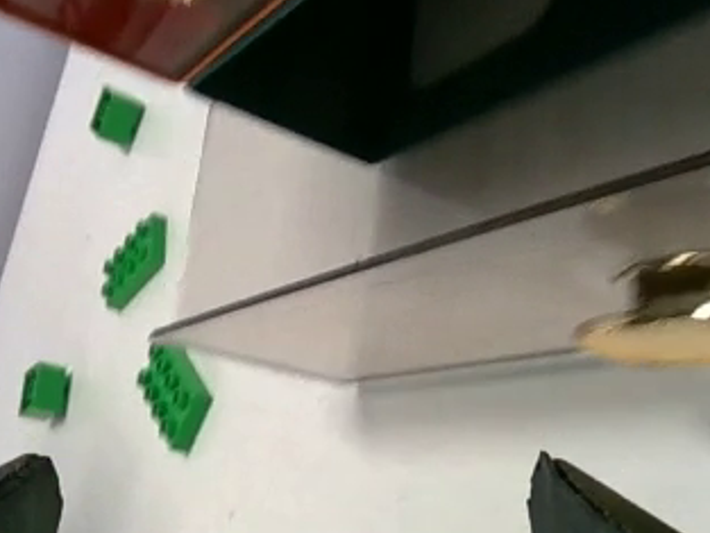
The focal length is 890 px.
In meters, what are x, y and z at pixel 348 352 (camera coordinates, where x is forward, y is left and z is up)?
(0.274, 0.002, -0.027)

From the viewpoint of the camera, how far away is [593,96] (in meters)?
0.258

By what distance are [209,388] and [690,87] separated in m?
0.256

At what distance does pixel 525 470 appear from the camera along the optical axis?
0.237 m

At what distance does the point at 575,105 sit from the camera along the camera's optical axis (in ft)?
0.863

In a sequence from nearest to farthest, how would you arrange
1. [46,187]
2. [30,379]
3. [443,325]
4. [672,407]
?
1. [672,407]
2. [443,325]
3. [30,379]
4. [46,187]

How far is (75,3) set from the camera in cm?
25.6

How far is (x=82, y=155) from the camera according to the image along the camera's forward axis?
718 mm

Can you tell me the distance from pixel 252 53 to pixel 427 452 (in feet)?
0.459

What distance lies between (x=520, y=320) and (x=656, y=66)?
7.9 centimetres

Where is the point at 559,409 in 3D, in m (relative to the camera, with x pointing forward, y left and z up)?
(0.234, -0.054, -0.038)

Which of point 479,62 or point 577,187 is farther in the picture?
point 479,62

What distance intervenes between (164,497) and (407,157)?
20.7 cm

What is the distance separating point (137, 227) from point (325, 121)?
231 mm

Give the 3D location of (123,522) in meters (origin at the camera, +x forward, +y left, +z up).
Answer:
(0.452, 0.122, -0.135)

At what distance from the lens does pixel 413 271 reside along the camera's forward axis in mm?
196

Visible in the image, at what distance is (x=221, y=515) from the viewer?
0.368m

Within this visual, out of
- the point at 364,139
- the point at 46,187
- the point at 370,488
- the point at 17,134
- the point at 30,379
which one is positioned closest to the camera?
the point at 370,488

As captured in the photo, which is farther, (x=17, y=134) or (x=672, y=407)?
(x=17, y=134)

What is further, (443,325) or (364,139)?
(364,139)

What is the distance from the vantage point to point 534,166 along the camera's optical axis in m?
0.270

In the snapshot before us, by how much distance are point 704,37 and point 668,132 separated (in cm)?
2.4

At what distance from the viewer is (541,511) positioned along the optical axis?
14.2 centimetres
